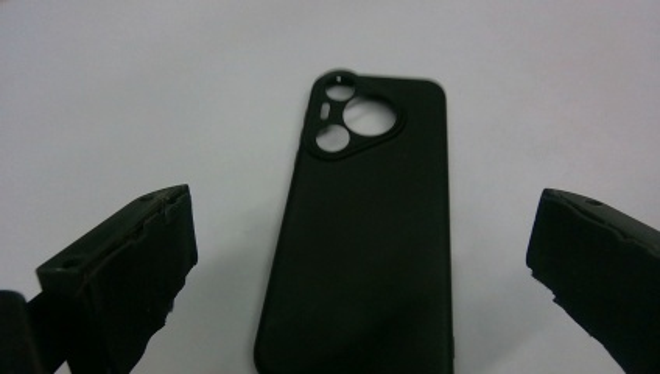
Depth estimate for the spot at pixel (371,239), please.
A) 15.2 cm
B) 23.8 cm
A
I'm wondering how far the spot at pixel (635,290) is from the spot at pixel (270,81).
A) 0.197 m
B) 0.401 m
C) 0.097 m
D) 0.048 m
A
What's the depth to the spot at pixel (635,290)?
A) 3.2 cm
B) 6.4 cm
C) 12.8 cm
B
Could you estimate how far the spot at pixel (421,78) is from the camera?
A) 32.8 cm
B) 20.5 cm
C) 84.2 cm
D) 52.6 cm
B
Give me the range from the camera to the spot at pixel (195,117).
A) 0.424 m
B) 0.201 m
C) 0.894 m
B
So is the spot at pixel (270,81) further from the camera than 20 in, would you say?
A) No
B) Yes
A
